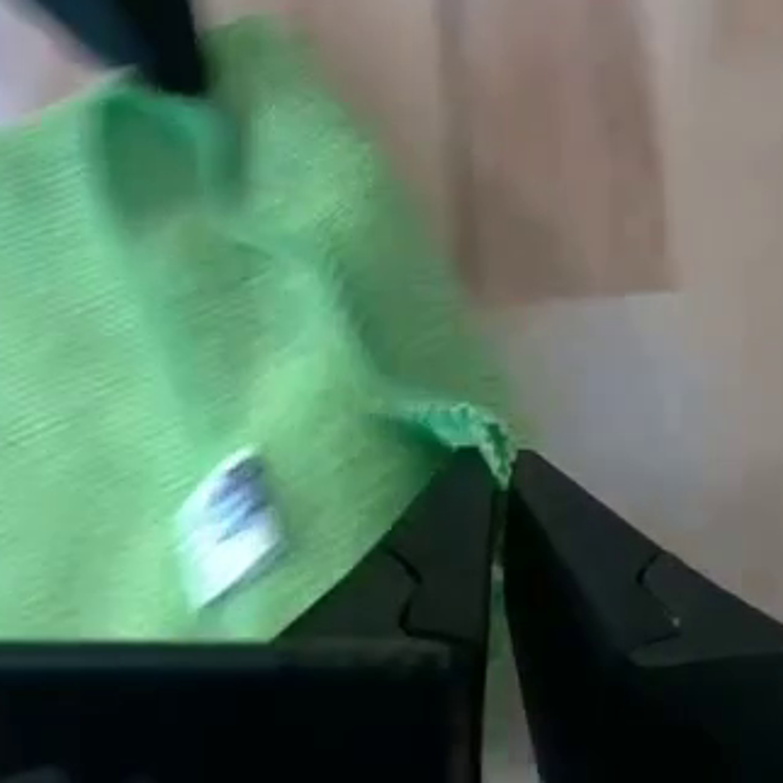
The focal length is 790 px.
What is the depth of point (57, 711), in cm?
3.5
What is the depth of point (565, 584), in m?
0.073
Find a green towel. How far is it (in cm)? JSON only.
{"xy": [142, 295], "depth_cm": 14.2}
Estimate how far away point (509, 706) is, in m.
0.111
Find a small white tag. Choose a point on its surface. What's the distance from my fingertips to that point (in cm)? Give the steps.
Where the fingertips would meet: pixel (510, 490), depth: about 11.0 cm
Small white tag: pixel (227, 524), depth: about 12.5 cm
Forward = object depth - fingertip depth = 12.5 - 11.0 = 1.5 cm
Right of the fingertips: about -4.3 cm
Down from the fingertips: about 0.8 cm
Total distance = sqrt(forward^2 + right^2 + down^2) = sqrt(1.5^2 + (-4.3)^2 + 0.8^2) = 4.6 cm
